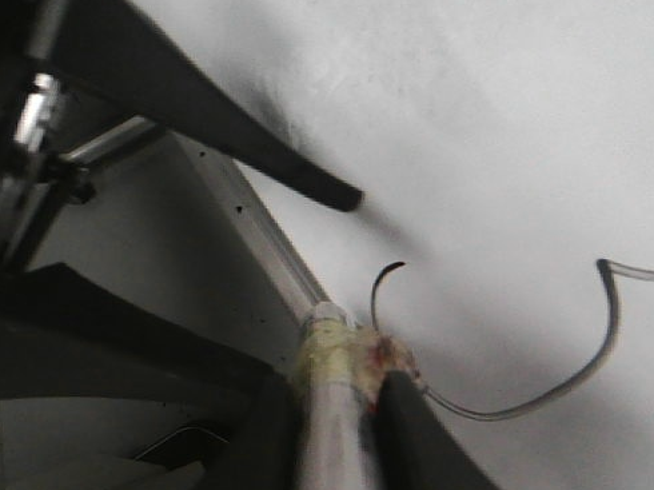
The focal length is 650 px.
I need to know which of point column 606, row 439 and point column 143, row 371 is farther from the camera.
The more distant is point column 606, row 439.

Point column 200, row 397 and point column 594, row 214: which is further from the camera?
Point column 594, row 214, it's more distant.

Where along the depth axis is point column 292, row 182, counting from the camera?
Approximately 18.7cm.

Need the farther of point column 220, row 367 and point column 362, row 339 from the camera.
My answer is point column 220, row 367.

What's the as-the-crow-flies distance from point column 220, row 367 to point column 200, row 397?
About 1.0cm, straight-line.

